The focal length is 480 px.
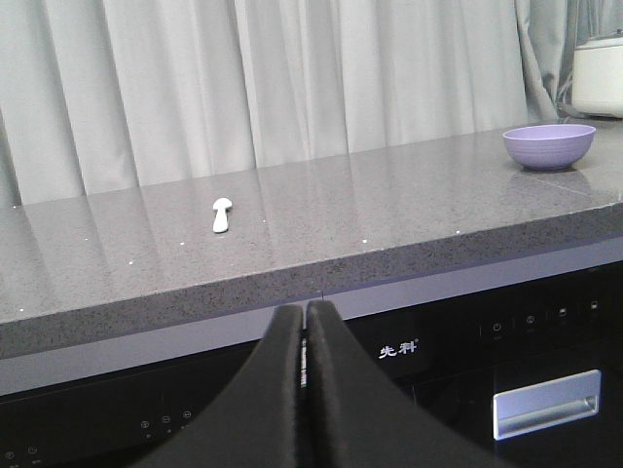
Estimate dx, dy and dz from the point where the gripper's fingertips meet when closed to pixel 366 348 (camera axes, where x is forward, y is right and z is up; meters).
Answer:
(0.490, 0.081, -0.138)

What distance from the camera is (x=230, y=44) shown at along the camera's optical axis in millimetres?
1082

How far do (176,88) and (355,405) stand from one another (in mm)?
1108

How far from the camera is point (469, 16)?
116.8 centimetres

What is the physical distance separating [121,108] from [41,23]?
0.738 feet

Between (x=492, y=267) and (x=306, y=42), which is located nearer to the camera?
(x=492, y=267)

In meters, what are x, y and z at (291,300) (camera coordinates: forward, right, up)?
(0.565, -0.012, -0.101)

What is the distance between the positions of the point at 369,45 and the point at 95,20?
1.962 feet

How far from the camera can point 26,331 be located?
0.514 m

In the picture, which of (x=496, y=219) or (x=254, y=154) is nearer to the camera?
(x=496, y=219)

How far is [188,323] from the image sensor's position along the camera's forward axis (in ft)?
1.817

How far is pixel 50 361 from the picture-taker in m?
0.533

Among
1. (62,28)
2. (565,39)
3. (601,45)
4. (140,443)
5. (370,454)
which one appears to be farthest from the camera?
(565,39)

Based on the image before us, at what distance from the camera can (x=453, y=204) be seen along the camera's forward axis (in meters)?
0.687

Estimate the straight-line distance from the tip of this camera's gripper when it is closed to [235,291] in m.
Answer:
0.434

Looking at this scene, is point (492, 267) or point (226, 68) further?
point (226, 68)

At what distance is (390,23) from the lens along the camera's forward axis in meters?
1.135

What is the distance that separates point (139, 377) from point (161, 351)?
0.132ft

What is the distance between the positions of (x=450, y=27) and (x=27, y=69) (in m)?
0.952

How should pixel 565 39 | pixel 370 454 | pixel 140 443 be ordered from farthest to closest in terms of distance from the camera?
1. pixel 565 39
2. pixel 140 443
3. pixel 370 454

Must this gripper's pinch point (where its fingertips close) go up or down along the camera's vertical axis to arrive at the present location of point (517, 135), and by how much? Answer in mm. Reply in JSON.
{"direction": "up", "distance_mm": 168}

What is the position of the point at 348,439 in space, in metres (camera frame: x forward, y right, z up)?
(0.066, 0.006, -0.030)

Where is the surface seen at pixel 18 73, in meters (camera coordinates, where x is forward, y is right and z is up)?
(1.025, -0.598, 0.298)

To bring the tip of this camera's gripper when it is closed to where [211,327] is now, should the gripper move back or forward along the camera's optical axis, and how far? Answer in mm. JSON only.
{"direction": "forward", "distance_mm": 441}

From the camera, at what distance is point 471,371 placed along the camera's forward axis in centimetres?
64.9

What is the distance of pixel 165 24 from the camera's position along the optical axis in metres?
1.052

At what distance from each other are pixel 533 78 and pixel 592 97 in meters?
0.144
